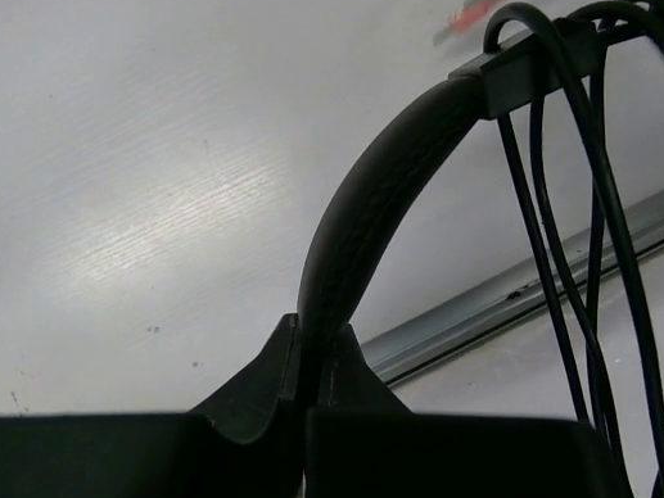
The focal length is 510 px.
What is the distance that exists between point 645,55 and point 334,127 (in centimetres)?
23.8

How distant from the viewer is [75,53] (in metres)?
0.355

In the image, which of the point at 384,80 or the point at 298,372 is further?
the point at 384,80

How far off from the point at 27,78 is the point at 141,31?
0.086 m

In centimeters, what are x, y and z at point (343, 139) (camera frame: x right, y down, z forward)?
(0.9, -7.9, 36.9)

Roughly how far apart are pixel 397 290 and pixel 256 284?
106mm

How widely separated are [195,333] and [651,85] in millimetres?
389

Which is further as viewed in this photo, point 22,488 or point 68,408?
point 68,408

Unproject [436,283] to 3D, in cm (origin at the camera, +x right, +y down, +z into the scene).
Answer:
(7.9, 2.6, 38.3)

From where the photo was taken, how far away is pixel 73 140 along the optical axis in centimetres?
36.0

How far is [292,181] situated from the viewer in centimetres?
37.0

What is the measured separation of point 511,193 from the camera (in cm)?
37.9

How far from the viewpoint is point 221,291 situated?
1.232 ft

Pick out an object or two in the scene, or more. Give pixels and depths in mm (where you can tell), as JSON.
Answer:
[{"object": "metal rail", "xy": [533, 294], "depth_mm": 390}, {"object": "thin black cable", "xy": [550, 217]}]

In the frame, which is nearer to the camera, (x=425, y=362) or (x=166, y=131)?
(x=166, y=131)

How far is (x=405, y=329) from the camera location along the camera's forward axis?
386mm

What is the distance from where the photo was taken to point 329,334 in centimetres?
11.1

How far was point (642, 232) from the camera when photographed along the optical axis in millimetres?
388
